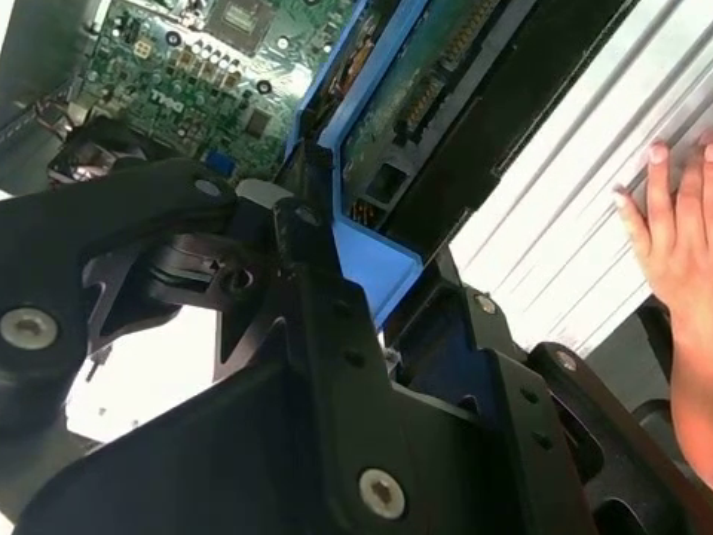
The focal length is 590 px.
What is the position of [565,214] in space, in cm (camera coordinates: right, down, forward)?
(18.7, -4.8, 53.6)

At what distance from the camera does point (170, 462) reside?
0.067 metres

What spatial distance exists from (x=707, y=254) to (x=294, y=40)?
0.381 m

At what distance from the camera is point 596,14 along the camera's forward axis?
0.343ft

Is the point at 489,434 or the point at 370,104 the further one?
the point at 370,104

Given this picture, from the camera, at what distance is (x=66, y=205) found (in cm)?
8.8

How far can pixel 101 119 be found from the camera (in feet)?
1.288

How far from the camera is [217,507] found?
0.065m

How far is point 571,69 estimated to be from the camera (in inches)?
4.35

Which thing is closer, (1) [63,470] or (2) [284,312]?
(1) [63,470]

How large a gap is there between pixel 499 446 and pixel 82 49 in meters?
0.442

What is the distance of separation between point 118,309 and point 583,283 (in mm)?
543

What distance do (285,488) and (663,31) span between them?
0.495 m

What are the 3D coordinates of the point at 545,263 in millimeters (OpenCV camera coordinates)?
(178, -4, 564)

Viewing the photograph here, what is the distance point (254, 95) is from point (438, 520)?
0.415m

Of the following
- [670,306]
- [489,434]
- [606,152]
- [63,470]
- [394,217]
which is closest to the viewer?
[63,470]

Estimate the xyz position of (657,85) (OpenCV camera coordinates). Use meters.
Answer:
(0.240, -0.146, 0.473)

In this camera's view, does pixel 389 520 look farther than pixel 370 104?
No

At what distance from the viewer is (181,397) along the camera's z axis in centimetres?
64.5

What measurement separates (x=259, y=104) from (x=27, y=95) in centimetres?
16.4

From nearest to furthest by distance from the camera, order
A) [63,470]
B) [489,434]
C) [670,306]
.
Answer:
1. [63,470]
2. [489,434]
3. [670,306]

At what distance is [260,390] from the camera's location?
0.268ft

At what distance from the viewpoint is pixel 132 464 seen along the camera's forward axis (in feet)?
0.211
